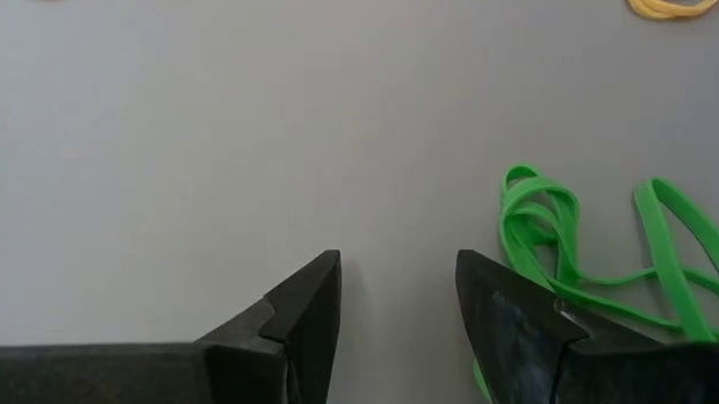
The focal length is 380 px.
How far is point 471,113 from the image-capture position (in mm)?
141

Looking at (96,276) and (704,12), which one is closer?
(96,276)

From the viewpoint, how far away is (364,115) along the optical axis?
14.3cm

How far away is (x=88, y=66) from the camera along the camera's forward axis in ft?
0.516

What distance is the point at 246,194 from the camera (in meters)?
0.133

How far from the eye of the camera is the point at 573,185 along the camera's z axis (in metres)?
0.129

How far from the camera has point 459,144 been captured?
0.136 metres

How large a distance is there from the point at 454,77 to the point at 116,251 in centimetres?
13.8

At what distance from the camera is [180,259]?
125 mm

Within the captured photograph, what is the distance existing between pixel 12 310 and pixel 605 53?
0.762 feet

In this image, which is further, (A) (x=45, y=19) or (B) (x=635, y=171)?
(A) (x=45, y=19)

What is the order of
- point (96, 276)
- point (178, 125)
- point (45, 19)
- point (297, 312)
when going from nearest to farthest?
point (297, 312)
point (96, 276)
point (178, 125)
point (45, 19)

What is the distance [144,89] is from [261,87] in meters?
0.048

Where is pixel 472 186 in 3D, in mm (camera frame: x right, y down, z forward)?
(39, -5, 130)

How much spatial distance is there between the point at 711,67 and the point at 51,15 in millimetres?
278

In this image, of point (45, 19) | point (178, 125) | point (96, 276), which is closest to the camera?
point (96, 276)

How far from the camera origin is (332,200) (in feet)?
0.428

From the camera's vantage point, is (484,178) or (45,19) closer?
(484,178)

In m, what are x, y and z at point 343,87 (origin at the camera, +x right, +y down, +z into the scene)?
(-0.006, -0.045, 0.148)

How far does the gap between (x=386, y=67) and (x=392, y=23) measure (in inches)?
0.92

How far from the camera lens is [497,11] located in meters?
0.158

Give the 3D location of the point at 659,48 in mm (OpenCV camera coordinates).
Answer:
(120, -62, 148)

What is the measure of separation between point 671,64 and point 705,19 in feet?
0.097
